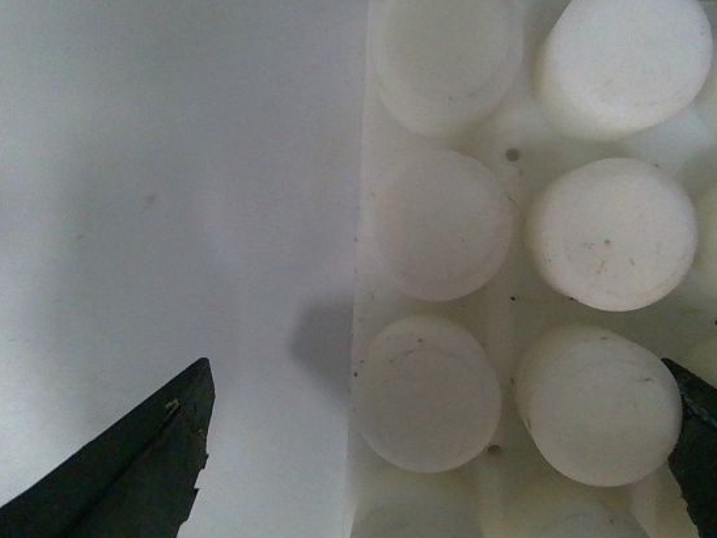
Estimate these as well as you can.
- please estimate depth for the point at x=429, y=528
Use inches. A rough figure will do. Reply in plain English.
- The point at x=429, y=528 sits about 3 inches away.
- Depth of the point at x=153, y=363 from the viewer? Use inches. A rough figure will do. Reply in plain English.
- 5 inches, roughly.
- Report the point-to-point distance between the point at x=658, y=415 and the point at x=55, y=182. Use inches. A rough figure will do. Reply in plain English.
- They're about 5 inches apart.
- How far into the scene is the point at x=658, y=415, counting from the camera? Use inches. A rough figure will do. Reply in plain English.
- Roughly 3 inches from the viewpoint.
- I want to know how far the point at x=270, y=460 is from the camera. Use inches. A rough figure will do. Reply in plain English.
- I'd estimate 5 inches.
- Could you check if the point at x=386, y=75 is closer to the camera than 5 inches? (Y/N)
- Y.
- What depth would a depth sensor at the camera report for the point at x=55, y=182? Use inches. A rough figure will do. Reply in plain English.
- 5 inches or so.
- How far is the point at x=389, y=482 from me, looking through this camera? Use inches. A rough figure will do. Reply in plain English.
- Estimated at 4 inches.
